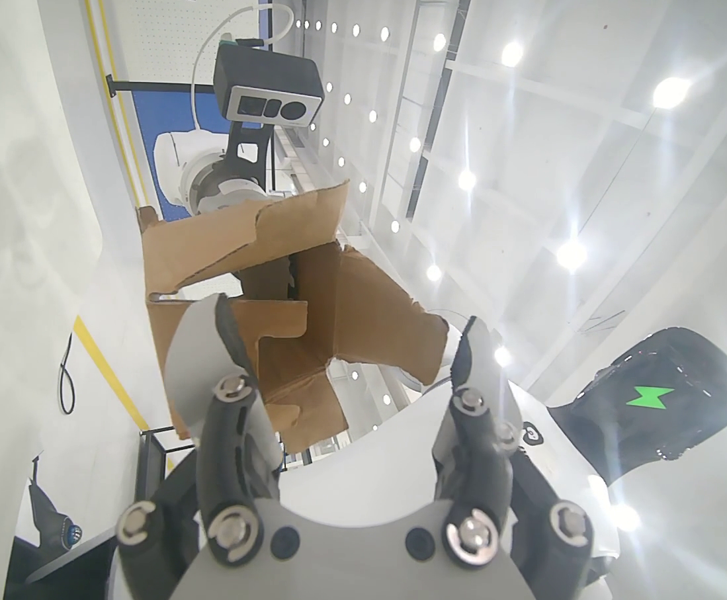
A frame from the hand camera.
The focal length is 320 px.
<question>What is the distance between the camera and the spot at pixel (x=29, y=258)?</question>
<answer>11.7 inches</answer>
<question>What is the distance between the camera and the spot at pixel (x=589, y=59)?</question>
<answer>142.5 inches</answer>
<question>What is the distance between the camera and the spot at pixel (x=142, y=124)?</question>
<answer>90.8 inches</answer>
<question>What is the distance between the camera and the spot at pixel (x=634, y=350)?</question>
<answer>18.9 inches</answer>
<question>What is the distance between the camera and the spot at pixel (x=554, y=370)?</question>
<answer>182.3 inches</answer>
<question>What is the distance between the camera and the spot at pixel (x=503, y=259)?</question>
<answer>188.0 inches</answer>
